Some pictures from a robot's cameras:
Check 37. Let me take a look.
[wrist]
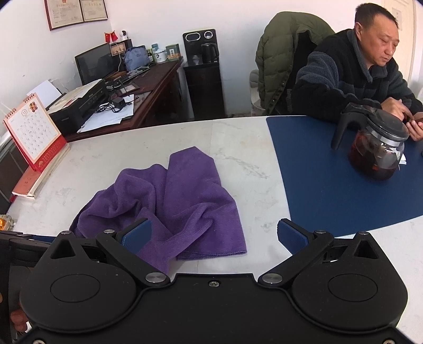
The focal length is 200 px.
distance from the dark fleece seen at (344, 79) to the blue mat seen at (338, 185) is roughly 484 millimeters
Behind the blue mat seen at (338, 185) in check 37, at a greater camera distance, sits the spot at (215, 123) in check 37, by 223 millimeters.
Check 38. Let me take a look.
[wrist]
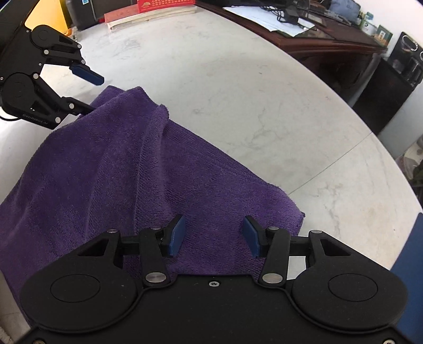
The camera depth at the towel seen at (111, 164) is 180 millimeters.
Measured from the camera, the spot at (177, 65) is 289 millimeters away.
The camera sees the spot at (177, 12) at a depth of 427 millimeters.
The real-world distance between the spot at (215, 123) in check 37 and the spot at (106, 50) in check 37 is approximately 1488 millimeters.
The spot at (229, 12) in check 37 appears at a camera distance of 1366 millimeters.
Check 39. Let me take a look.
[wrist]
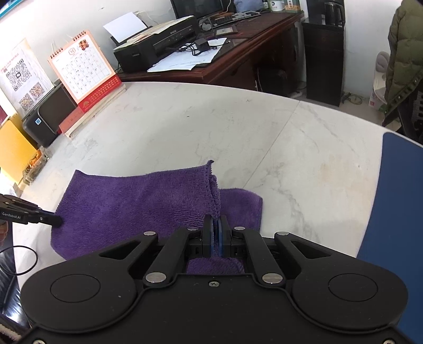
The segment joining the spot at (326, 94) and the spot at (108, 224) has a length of 1672 millimeters.
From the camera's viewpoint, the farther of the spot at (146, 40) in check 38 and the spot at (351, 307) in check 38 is the spot at (146, 40) in check 38.
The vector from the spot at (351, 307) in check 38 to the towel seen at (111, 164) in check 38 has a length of 208 millimeters.
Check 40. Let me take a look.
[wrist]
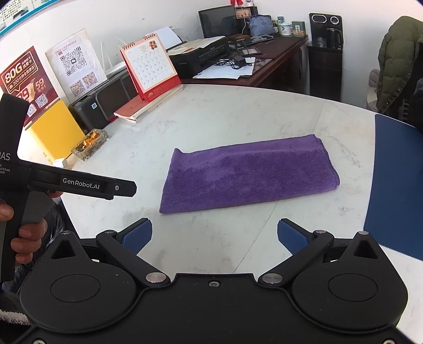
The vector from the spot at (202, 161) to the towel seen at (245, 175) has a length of 110 millimeters.
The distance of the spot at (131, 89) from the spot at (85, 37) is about 363 millimeters.
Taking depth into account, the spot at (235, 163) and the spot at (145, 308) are 367 millimeters apart.
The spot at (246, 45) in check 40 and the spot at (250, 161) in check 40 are 1228 millimeters apart.
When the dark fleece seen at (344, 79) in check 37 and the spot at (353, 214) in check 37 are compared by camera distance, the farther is the dark fleece seen at (344, 79) in check 37.
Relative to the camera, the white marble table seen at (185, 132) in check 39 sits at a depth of 345 millimeters.
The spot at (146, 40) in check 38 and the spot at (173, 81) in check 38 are 200 millimeters apart.
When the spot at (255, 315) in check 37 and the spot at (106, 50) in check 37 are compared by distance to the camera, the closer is the spot at (255, 315) in check 37.
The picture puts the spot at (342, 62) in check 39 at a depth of 1029 millimeters.
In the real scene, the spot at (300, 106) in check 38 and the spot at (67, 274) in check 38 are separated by 302 millimeters, point to point.
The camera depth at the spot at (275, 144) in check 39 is 271 millimeters.
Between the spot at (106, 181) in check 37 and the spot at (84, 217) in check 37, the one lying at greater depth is the spot at (106, 181) in check 37.
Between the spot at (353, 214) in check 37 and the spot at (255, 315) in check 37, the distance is 361 millimeters.
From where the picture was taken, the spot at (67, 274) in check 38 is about 47 millimeters away.
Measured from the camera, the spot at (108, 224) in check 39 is 250 millimeters away.
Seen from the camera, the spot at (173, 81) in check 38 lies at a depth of 265 millimeters.
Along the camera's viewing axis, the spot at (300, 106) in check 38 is 254 millimeters out.
